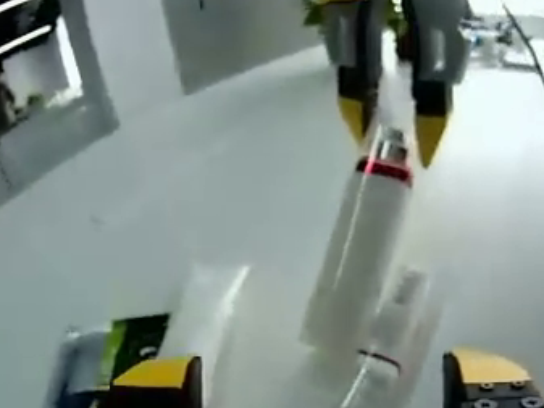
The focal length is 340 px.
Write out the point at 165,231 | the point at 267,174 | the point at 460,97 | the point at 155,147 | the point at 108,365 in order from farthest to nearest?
the point at 155,147
the point at 460,97
the point at 267,174
the point at 165,231
the point at 108,365

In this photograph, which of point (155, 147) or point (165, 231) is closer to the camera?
point (165, 231)

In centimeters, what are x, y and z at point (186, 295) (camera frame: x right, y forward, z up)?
(-7.4, 27.9, -7.8)

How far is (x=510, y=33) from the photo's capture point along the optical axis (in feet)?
3.28

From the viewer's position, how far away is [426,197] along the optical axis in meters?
0.34

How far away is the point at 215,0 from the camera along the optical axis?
2595mm

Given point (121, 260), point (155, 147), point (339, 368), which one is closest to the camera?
point (339, 368)

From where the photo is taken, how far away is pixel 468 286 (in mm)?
231

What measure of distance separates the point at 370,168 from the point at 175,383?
0.17 m

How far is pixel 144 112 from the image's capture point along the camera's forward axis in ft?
8.50

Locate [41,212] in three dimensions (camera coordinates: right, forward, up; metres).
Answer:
(-0.493, 0.607, -0.014)

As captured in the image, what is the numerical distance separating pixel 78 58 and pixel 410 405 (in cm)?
296.9

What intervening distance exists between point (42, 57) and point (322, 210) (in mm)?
4476

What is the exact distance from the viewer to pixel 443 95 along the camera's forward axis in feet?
0.57

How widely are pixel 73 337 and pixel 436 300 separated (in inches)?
13.20

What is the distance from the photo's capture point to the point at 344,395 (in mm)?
189

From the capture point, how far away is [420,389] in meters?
0.18

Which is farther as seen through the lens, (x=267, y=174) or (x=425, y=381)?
(x=267, y=174)

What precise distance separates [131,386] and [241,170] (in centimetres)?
43.0

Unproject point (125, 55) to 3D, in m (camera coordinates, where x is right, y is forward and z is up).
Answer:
(-1.160, 2.298, 1.136)

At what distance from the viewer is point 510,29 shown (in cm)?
100.8

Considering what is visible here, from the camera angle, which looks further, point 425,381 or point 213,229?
point 213,229

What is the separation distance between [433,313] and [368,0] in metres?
0.22
